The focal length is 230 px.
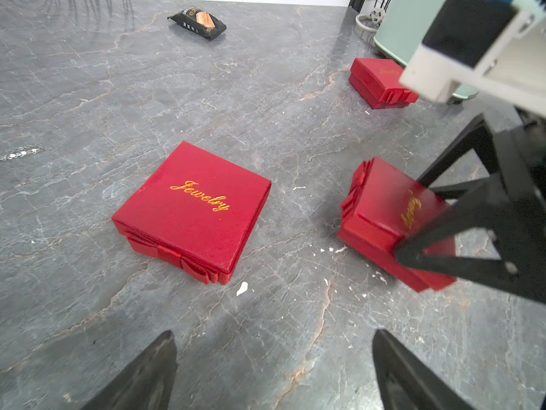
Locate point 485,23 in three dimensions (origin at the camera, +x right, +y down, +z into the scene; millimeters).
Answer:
(102, -82, 112)

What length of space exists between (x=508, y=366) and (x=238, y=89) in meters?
0.392

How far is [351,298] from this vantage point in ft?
0.642

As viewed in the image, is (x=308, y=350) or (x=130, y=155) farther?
(x=130, y=155)

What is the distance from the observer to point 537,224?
0.104 metres

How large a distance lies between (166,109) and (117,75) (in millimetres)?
82

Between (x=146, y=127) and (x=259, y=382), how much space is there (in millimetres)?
246

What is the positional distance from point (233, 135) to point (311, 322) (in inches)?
7.88

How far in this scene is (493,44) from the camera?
0.114 metres

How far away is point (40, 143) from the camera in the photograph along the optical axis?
0.212 m

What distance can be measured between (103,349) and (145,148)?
16.6 centimetres

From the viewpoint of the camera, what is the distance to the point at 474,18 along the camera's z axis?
0.372 feet

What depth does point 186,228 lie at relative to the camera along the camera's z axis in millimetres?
159

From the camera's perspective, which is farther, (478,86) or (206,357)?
(206,357)

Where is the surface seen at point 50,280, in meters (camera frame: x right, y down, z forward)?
(-0.150, 0.047, 0.157)

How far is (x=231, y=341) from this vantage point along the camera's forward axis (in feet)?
0.524

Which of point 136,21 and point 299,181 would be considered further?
point 136,21

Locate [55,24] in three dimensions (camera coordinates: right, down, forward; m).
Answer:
(-0.294, -0.229, 0.317)

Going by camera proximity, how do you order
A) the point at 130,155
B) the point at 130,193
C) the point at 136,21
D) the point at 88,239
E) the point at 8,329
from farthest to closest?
1. the point at 136,21
2. the point at 130,155
3. the point at 130,193
4. the point at 88,239
5. the point at 8,329

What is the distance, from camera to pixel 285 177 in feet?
0.833

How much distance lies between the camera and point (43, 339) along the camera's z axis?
0.458ft

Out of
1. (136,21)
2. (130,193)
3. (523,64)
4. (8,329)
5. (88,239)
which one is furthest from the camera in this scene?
(136,21)

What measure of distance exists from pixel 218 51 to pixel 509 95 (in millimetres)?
372
